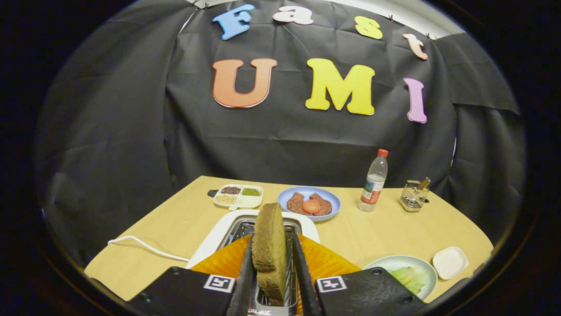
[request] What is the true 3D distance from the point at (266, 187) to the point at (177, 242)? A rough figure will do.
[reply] 43 centimetres
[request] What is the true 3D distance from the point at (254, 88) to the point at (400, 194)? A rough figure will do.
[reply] 88 centimetres
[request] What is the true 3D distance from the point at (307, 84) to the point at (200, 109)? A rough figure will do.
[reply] 53 centimetres
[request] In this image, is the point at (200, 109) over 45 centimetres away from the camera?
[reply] Yes
